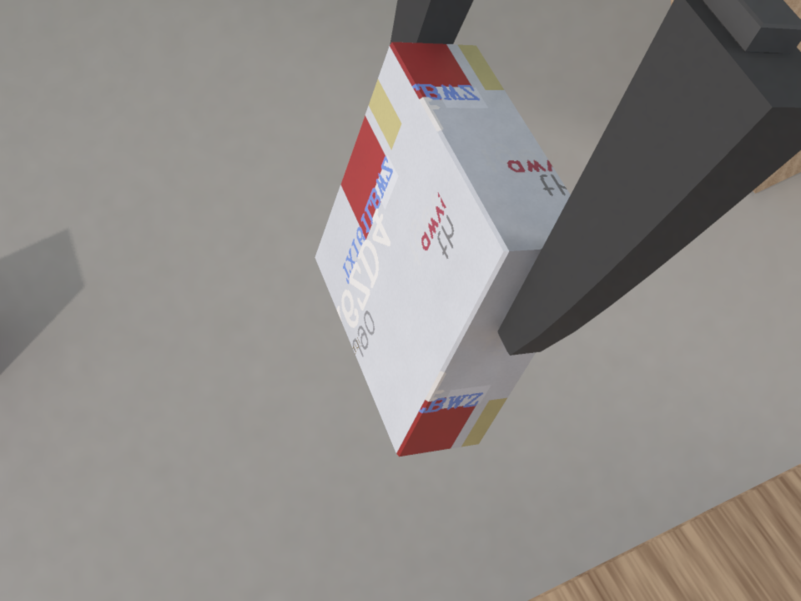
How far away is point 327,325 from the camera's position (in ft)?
4.50

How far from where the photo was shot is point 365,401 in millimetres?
1284

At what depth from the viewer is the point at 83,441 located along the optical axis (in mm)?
1340

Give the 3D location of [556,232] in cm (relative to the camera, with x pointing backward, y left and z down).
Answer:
(-23.2, -3.5, -1.5)

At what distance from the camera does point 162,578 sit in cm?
119.3

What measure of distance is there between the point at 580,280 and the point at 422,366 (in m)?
0.07

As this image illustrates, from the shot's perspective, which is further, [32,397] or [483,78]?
[32,397]

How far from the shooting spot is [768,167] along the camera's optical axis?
0.630ft

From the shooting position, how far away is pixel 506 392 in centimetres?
28.9

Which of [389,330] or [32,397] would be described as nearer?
[389,330]

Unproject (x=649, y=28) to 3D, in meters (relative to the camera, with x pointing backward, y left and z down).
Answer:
(-1.597, -0.379, -0.413)

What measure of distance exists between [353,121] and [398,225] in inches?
53.31

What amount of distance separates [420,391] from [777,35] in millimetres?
135

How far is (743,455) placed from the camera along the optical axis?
1134mm

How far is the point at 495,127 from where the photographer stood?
0.27 m

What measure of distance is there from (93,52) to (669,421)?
49.13 inches

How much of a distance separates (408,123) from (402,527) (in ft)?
3.09

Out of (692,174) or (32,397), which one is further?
(32,397)

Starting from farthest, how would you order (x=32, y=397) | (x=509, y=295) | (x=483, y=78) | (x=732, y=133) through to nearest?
(x=32, y=397)
(x=483, y=78)
(x=509, y=295)
(x=732, y=133)

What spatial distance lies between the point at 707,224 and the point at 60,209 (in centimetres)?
154.7

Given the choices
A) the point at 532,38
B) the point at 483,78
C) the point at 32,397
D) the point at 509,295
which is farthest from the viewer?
the point at 532,38

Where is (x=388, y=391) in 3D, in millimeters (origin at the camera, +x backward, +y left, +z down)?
(-297, 3, 26)

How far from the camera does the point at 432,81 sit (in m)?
0.27
